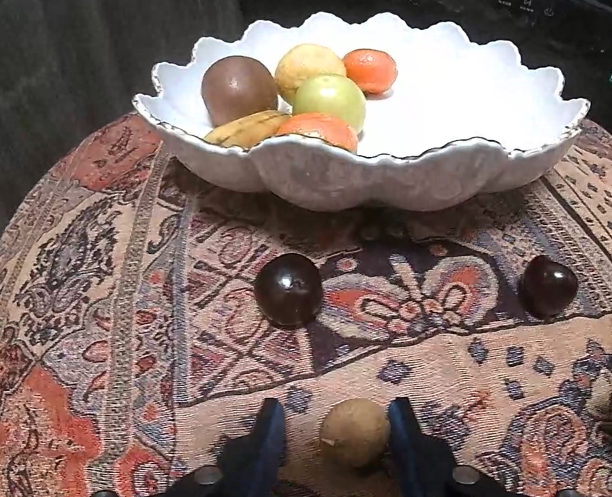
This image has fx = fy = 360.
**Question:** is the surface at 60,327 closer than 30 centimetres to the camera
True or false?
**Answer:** True

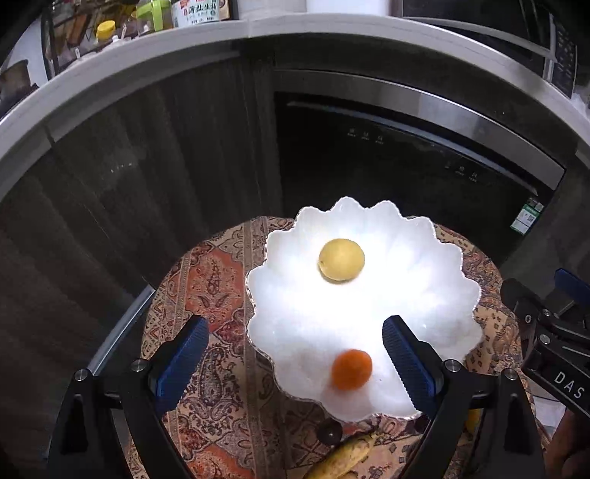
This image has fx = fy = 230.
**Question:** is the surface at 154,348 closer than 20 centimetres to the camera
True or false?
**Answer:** False

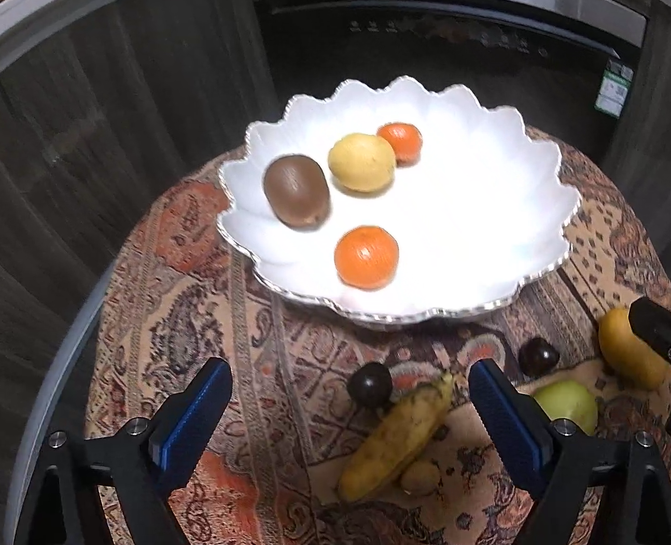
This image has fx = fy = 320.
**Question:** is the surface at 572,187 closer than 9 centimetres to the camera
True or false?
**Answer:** False

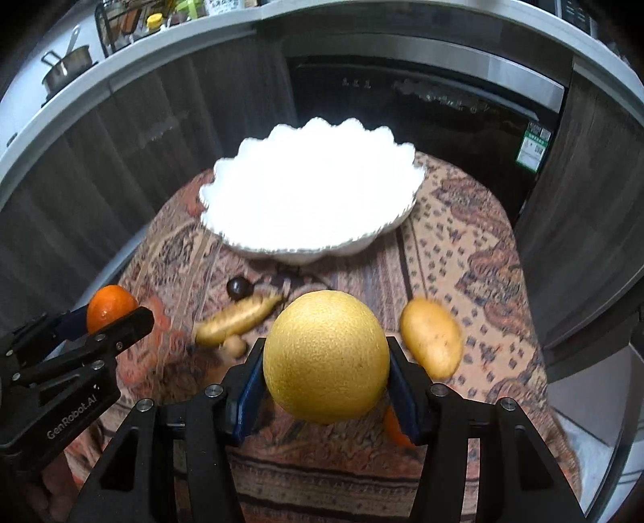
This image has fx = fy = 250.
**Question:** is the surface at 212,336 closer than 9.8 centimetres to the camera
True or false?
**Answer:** False

